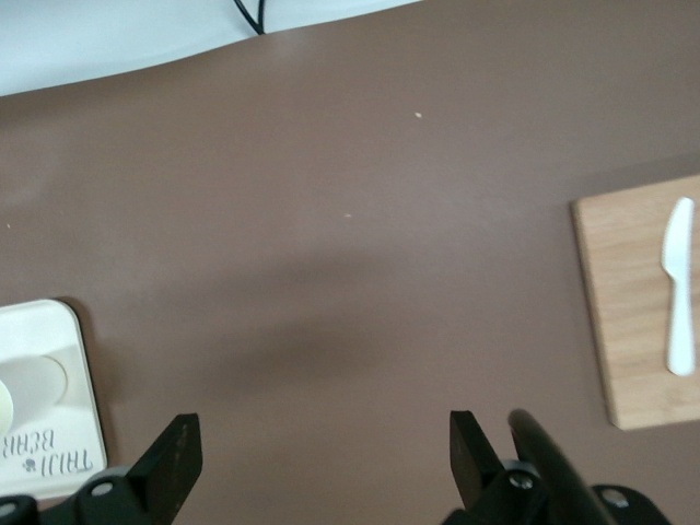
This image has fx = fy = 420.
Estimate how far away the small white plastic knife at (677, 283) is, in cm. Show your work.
Real size: about 17.3 cm
Edge pixels: (677, 200), (679, 375)
Size in the image = sqrt((679 - 677)^2 + (375 - 200)^2) = 175 px
Depth = focal length * real size / size in the image = 420 * 17.3 / 175 = 41.5 cm
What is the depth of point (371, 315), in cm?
45.0
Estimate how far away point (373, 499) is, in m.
0.459
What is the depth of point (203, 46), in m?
0.449
